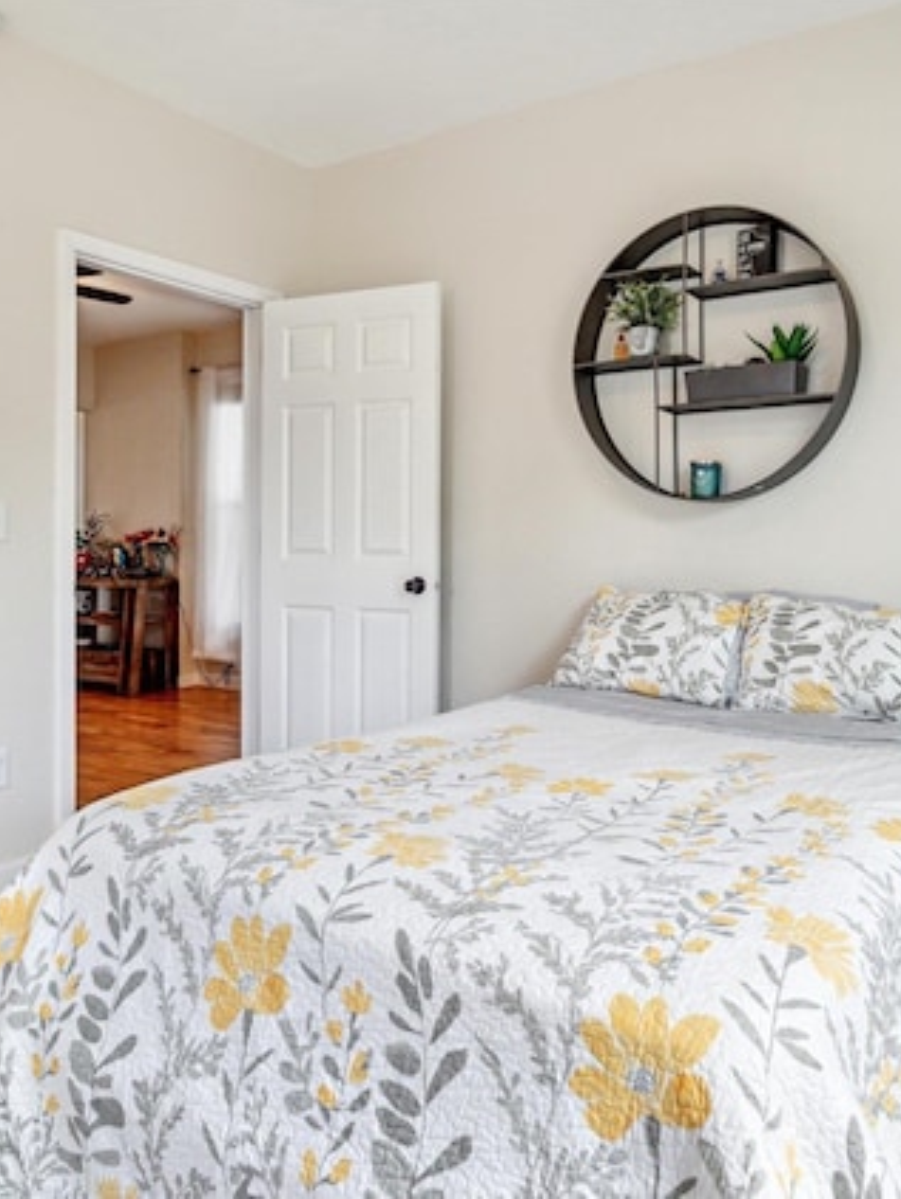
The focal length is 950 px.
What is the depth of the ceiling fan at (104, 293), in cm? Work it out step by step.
Endpoints: (75, 286), (133, 297)
Real span: about 33.8 cm
Span in the image = sqrt((133 - 75)^2 + (297 - 286)^2) = 59 px
Distance = focal length * real span / span in the image = 950 * 33.8 / 59 = 544.2 cm
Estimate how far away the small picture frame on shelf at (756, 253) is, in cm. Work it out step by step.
Endpoints: (756, 223), (756, 277)
Real span: about 16.3 cm
Span in the image = 277 - 223 = 54 px
Distance = focal length * real span / span in the image = 950 * 16.3 / 54 = 286.8 cm
